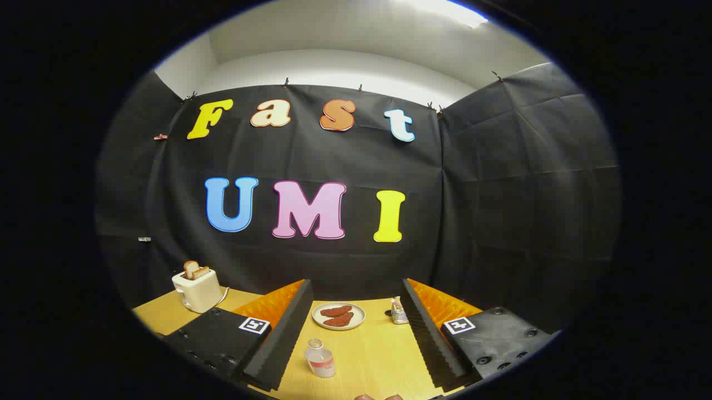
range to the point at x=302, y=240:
0.81 m
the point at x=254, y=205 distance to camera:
0.77 m
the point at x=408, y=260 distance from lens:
0.93 m
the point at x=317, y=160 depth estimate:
0.86 m
